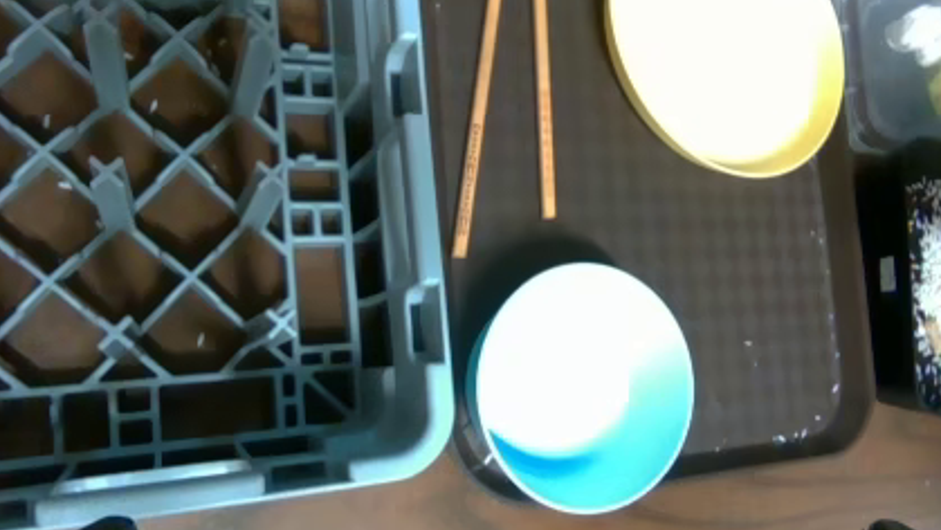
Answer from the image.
In the frame, is the grey dish rack @ (248, 385) to the right or to the left of the light blue bowl @ (582, 373)?
left
So the gripper opens to 270 mm. Is the light blue bowl @ (582, 373) too wide for it?
no
